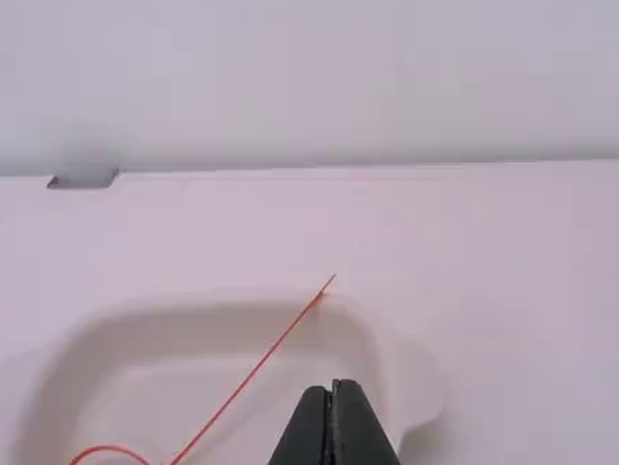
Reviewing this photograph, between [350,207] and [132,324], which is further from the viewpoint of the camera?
[350,207]

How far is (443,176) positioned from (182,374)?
328 mm

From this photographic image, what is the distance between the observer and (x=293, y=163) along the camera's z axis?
0.591 metres

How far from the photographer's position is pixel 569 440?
29.6 cm

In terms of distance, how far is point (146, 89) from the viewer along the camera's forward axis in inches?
21.70

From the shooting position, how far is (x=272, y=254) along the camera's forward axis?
1.471 ft

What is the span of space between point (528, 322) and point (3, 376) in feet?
1.059

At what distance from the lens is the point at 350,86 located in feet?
1.793

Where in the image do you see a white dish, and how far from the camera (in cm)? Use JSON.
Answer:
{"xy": [397, 394], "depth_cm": 27.7}

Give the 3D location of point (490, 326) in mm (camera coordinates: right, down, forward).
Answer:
(124, 64, 371)

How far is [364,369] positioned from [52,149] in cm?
44.3

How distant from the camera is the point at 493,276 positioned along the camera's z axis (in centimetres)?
41.4

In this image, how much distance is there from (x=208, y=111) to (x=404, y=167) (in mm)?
211

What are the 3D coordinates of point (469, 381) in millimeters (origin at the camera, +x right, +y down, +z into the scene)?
(98, 91, 333)

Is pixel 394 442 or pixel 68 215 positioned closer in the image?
pixel 394 442

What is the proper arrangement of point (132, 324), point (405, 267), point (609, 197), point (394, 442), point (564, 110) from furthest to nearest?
point (564, 110) → point (609, 197) → point (405, 267) → point (132, 324) → point (394, 442)

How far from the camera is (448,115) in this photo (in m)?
0.561

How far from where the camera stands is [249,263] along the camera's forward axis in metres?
0.441
